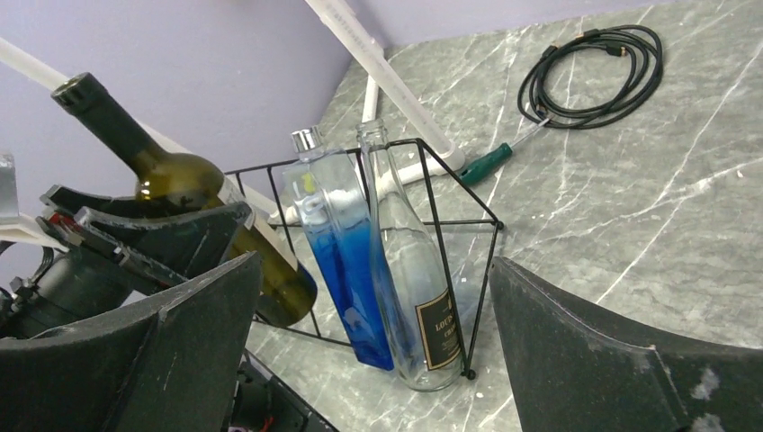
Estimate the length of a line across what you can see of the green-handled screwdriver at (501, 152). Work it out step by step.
True size ~ 14.7 cm
Endpoints: (462, 182), (547, 118)
Size in pixels = sqrt((547 - 462)**2 + (182 - 118)**2) = 106 px
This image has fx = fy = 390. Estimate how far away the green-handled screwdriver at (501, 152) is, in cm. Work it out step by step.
Distance from the camera = focal length * true size / size in pixels = 390 * 14.7 / 106 = 54.1 cm
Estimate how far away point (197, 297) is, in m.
0.101
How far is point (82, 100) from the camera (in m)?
0.263
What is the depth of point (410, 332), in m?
0.411
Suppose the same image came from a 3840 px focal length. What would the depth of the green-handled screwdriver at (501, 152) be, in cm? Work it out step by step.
Distance from the camera = focal length * true size / size in pixels = 3840 * 14.7 / 106 = 532.5 cm
